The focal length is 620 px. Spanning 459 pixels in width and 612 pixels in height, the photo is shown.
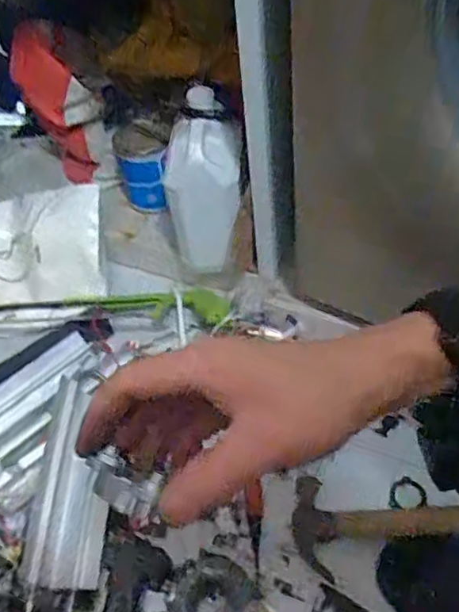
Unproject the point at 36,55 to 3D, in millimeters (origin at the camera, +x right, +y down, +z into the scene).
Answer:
(-312, -402, 1025)

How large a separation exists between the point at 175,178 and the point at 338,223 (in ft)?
0.774

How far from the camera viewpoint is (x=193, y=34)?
0.911m

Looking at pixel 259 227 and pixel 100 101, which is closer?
pixel 259 227

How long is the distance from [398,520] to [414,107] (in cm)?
47.3

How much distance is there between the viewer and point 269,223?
87.7cm

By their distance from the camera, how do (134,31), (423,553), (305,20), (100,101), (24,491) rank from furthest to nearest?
(100,101)
(134,31)
(24,491)
(423,553)
(305,20)

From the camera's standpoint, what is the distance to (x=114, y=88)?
3.355 ft

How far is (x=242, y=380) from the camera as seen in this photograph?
0.292 metres

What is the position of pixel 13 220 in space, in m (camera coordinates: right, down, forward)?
(-0.368, -0.144, 1.068)

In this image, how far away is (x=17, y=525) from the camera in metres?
0.798

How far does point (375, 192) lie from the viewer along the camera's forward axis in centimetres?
72.4

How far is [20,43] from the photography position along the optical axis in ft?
3.338

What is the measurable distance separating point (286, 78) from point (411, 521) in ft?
1.772

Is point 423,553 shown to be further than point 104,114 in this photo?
No

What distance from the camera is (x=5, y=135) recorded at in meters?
1.237

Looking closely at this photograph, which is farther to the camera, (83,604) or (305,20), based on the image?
(83,604)

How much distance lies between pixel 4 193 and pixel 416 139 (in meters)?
0.853

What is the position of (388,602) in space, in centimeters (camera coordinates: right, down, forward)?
(18.7, 34.7, 70.9)

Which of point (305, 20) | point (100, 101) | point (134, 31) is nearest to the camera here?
point (305, 20)

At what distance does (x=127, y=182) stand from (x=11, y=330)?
1.036 feet

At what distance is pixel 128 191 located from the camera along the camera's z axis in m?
1.086

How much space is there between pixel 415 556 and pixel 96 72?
85.2 cm
